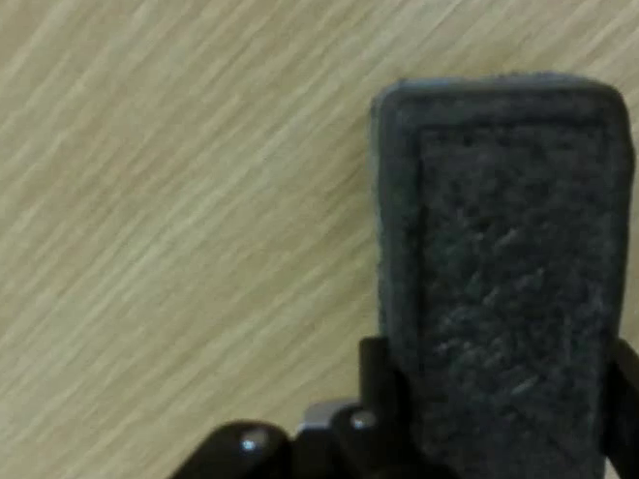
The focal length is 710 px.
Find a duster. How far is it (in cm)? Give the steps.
Location: (510, 235)
Edge pixels: (380, 306), (622, 306)
Size in pixels = 622 - 380 = 242 px
True size ≈ 5.0 cm
Distance = focal length * true size / size in pixels = 710 * 5.0 / 242 = 14.7 cm
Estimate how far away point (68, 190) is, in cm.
17.3
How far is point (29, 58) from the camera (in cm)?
16.1
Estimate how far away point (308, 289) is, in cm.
19.1
